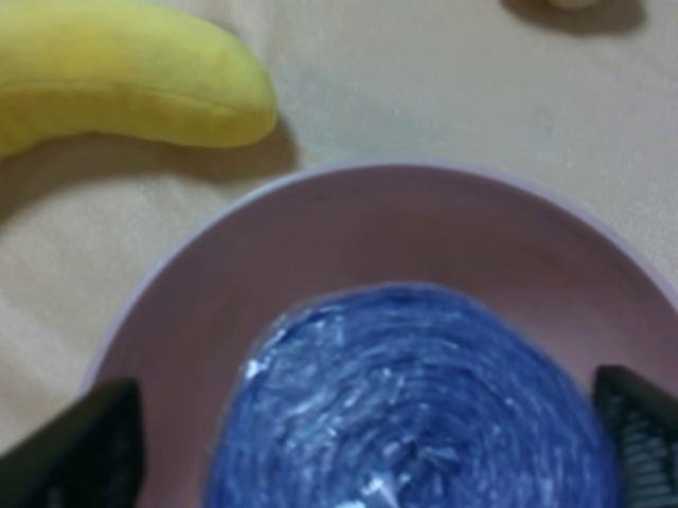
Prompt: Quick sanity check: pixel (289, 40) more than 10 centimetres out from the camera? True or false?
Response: True.

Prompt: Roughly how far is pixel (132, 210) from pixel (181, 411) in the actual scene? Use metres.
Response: 0.091 metres.

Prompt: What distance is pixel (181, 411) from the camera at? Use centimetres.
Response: 18.0 centimetres.

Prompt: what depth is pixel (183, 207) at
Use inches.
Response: 9.4 inches.

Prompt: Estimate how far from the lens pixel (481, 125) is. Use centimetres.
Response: 24.7 centimetres.

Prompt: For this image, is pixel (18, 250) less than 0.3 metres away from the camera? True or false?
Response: True.

